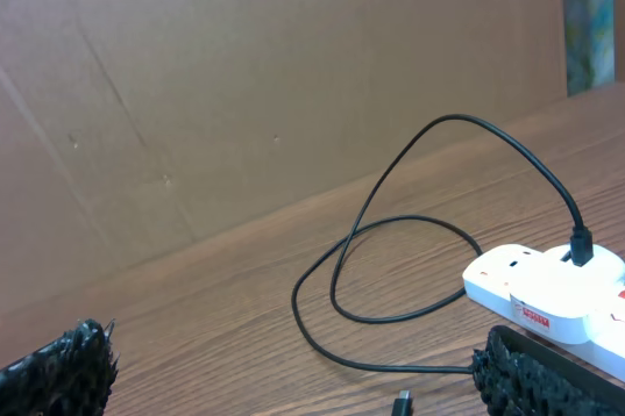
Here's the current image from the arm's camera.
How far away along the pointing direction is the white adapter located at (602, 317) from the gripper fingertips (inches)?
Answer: Close to 4.6in.
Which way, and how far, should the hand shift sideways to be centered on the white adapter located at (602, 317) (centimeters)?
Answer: Something like 19.1cm to the right.
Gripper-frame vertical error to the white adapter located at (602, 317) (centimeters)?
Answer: You'd move 9.4cm down.
